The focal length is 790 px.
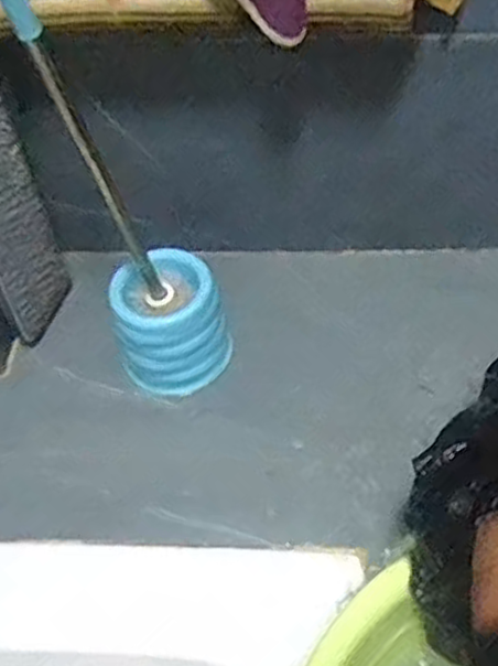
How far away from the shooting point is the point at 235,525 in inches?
30.66

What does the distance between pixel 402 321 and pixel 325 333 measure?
9.2 centimetres

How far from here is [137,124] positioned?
2.942ft

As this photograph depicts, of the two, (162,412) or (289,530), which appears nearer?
(289,530)

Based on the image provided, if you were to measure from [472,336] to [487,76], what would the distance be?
10.90 inches

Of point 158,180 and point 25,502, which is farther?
point 158,180

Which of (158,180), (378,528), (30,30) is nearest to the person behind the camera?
(30,30)

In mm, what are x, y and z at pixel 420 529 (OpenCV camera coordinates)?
(122, 141, 554)

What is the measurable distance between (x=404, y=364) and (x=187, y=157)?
0.346m

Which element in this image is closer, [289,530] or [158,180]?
[289,530]

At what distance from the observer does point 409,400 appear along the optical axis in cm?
85.7

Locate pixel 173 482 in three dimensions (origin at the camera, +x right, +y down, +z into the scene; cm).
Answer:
(-7.8, 15.4, 81.3)

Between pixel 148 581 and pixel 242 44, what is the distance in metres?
0.570

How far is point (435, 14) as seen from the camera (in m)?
0.733

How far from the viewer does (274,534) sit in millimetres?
771

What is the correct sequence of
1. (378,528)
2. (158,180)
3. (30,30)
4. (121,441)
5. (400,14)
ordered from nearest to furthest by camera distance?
(30,30)
(400,14)
(378,528)
(121,441)
(158,180)

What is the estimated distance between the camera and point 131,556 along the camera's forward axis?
0.855 meters

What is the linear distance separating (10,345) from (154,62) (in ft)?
1.152

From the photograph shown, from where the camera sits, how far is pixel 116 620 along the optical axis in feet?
2.624

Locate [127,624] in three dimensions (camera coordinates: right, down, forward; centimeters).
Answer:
(-12.4, 29.7, 79.9)

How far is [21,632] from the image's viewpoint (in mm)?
764

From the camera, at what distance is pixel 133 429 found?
2.826 feet

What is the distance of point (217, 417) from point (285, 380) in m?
0.092
